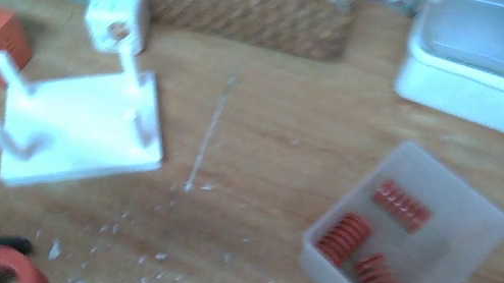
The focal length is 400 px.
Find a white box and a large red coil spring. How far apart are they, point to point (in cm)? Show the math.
White box: at (117, 0), depth: about 43.7 cm
Large red coil spring: at (403, 206), depth: about 37.6 cm
Gap across the image: about 36.8 cm
Depth gap = 43.7 - 37.6 = 6.1 cm
Straight-line distance = sqrt(gap across the image^2 + depth gap^2) = sqrt(36.8^2 + 6.1^2) = 37.3 cm
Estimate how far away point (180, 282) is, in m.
0.365
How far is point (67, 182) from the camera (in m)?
0.404
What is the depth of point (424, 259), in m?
0.381
